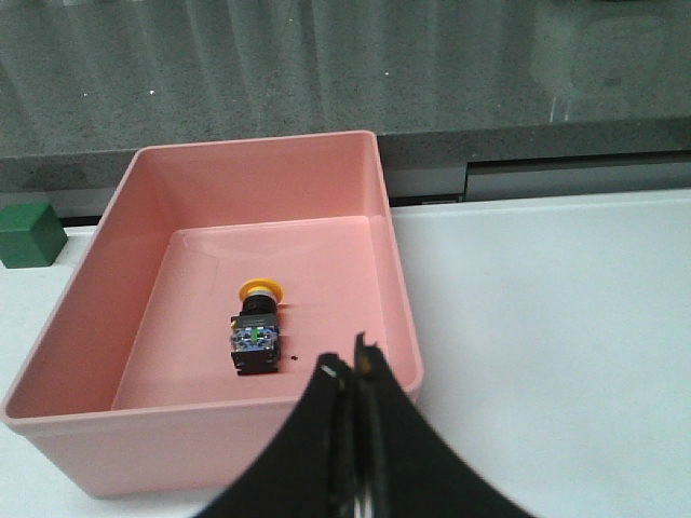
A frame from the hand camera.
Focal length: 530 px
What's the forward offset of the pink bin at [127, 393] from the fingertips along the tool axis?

Something like 25.5 centimetres.

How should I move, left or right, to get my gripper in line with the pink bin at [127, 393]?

Left for the pink bin at [127, 393].

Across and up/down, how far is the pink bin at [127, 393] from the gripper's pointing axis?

The gripper should go 17.3 centimetres left and 18.5 centimetres down.

